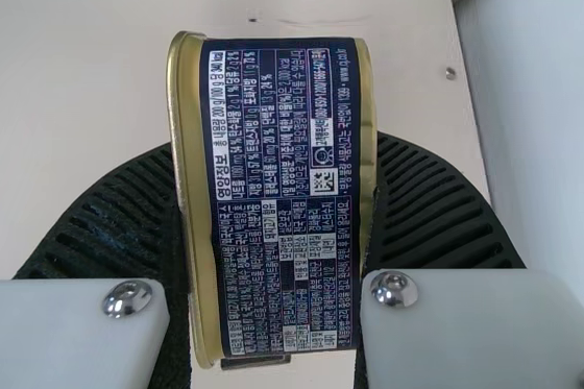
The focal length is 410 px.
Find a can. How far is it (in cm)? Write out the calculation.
Pixel: (283, 174)
Opposite edges: (265, 39), (294, 353)
Size in the image = sqrt((294 - 265)^2 + (353 - 39)^2) = 315 px
Real size ≈ 7.6 cm
Distance from the camera = focal length * real size / size in the image = 410 * 7.6 / 315 = 9.9 cm
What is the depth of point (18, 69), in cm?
32.3
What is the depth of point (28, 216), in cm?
29.3
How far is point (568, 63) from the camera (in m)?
0.359
